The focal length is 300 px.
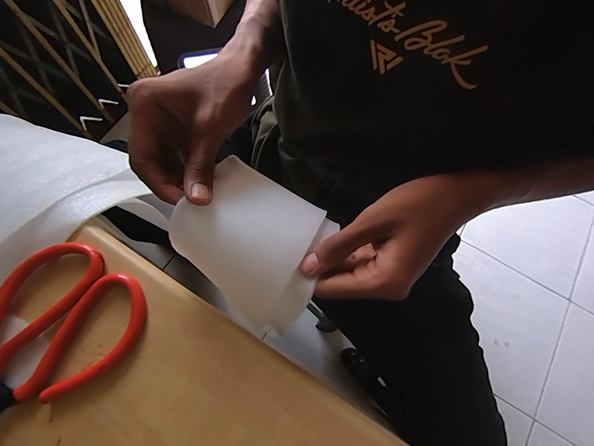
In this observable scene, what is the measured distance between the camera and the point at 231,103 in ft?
0.70

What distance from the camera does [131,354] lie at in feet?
0.75

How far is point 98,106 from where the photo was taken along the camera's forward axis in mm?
1096

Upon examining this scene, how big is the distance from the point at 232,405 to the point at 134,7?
130.5 cm

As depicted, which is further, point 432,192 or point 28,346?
point 28,346

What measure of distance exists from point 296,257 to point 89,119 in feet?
4.18

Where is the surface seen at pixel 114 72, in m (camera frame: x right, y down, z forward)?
(-0.657, -0.544, 1.075)

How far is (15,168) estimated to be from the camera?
0.888ft

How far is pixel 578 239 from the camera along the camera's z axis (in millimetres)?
1101

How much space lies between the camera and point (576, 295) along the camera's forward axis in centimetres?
101.3

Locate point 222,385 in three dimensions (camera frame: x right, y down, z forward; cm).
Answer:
(-5.6, 12.2, 22.5)

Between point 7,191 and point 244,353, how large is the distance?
0.24 meters

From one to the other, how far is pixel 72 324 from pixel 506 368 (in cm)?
117.9

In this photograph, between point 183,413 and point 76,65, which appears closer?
point 183,413

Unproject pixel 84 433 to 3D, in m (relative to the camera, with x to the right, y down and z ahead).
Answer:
(-0.151, 0.150, 0.212)

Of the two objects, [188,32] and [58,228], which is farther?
[188,32]

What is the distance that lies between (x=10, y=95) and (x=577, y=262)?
1858 mm

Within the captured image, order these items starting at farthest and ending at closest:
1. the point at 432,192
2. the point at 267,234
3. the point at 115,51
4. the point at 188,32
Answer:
the point at 115,51, the point at 188,32, the point at 267,234, the point at 432,192

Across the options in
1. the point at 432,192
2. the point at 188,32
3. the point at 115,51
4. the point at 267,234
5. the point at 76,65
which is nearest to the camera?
the point at 432,192

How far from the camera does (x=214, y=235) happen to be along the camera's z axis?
20.6 centimetres

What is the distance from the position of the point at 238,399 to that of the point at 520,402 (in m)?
1.08

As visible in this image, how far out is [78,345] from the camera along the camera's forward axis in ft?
0.75

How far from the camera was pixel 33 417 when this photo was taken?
8.30 inches
